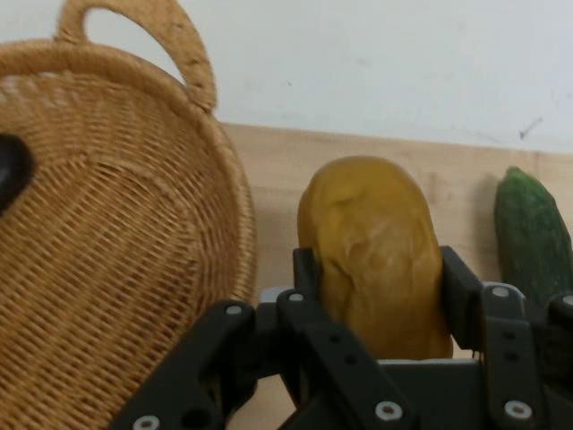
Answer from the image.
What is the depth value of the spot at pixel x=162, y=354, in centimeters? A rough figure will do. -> Depth: 32 cm.
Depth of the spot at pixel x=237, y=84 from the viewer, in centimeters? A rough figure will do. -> Maybe 39 cm.
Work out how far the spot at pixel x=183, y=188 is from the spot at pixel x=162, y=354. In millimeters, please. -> About 104 mm.
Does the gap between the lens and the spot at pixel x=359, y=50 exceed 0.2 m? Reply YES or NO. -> YES
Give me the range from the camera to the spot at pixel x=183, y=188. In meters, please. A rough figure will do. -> Close to 0.35 m.
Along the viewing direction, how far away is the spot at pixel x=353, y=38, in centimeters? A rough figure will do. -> Approximately 40 cm.
